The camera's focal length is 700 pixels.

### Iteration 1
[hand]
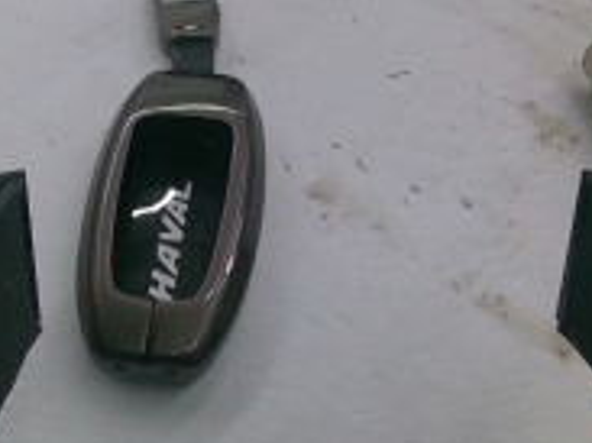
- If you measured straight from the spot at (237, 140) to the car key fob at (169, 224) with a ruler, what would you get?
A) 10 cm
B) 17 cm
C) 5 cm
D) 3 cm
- D
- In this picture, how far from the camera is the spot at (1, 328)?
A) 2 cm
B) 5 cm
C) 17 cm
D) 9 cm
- D
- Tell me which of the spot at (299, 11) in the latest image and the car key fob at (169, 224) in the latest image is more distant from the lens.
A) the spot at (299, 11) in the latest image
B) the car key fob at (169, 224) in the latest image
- A
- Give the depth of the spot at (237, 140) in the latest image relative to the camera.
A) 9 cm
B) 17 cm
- B

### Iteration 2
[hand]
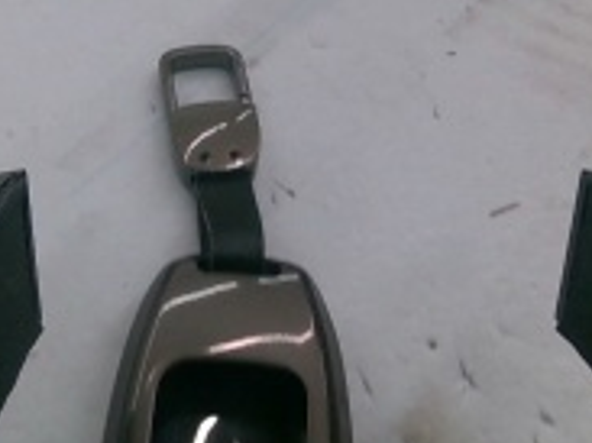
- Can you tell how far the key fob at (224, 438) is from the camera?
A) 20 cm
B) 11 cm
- B
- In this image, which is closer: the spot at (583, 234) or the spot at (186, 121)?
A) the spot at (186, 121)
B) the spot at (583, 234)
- B
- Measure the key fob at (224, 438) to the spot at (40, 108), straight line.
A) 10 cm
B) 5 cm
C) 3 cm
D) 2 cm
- A
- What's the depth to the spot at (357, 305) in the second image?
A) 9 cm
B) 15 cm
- B
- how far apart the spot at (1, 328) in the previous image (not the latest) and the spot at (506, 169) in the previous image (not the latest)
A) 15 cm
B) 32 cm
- A

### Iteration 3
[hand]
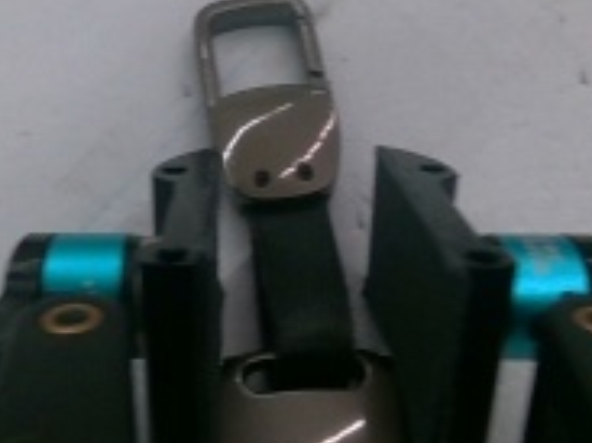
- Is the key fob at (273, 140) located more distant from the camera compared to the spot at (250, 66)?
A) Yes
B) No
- B
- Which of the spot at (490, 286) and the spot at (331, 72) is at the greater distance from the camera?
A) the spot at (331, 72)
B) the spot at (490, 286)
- A
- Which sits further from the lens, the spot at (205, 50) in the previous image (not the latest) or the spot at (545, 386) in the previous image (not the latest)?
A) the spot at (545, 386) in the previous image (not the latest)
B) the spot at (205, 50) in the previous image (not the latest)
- B
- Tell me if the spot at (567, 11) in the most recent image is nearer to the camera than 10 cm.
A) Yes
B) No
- B

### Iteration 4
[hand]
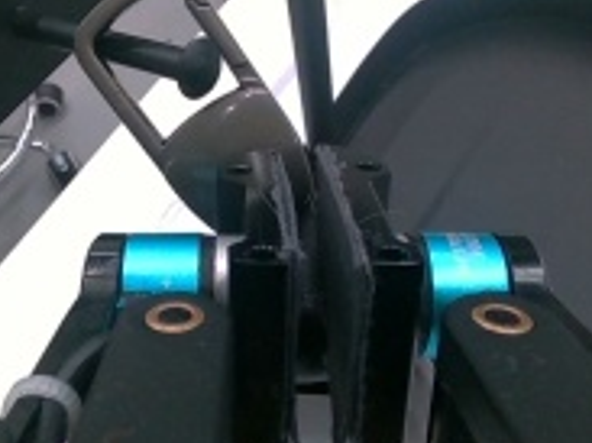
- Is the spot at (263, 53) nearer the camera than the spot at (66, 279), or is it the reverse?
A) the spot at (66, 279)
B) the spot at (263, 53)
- A
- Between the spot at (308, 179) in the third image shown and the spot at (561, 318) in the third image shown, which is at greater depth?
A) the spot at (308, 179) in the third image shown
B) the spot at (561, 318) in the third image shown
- A
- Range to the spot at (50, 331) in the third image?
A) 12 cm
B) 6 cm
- B
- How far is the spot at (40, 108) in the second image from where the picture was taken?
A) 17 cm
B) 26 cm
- A
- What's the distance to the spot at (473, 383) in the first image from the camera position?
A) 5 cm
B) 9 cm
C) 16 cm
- C
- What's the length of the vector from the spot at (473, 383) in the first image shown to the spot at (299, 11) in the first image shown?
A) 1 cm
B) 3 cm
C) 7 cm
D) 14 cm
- D
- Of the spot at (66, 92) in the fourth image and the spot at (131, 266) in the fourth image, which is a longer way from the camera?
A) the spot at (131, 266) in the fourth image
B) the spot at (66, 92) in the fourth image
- B
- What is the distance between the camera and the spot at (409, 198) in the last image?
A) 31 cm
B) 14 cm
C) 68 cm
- A
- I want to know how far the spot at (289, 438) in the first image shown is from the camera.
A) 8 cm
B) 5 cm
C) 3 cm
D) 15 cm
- D
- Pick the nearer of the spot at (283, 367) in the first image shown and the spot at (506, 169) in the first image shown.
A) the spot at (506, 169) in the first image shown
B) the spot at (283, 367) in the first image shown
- B
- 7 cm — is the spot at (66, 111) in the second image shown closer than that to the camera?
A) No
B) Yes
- A
